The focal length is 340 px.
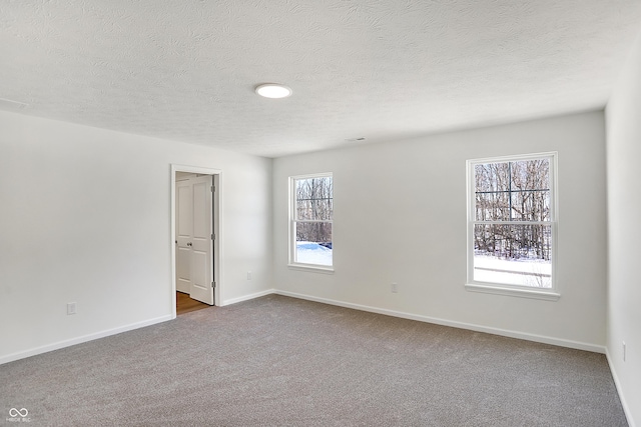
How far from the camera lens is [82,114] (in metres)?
3.30

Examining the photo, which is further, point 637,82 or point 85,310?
point 85,310

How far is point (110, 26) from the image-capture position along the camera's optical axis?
1771mm

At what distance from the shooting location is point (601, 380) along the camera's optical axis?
9.09ft

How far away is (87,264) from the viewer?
3.73 metres

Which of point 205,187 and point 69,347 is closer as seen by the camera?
point 69,347

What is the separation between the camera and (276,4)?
5.29 feet

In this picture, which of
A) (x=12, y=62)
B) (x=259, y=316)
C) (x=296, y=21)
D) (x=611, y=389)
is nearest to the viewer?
(x=296, y=21)

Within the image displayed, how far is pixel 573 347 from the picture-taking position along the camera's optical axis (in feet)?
11.2

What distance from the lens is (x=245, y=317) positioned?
180 inches

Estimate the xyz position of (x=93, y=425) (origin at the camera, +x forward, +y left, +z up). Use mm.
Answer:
(2240, 1487, -1392)

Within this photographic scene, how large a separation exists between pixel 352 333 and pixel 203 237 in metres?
2.79

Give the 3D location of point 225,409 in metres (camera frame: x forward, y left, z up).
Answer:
(2.41, 0.67, -1.39)

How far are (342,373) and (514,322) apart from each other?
211cm

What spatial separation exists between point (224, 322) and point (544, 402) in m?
3.41

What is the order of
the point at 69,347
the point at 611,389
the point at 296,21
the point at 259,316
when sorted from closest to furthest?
the point at 296,21, the point at 611,389, the point at 69,347, the point at 259,316

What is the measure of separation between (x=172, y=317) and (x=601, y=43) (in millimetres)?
4982

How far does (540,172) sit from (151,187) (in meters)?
4.54

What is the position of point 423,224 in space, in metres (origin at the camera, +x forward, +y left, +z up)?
(4.36, -1.31, -0.14)

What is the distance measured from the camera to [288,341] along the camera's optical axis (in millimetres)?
3707

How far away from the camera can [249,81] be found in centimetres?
254

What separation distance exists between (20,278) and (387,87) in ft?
12.5

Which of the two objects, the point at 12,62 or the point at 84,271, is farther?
the point at 84,271
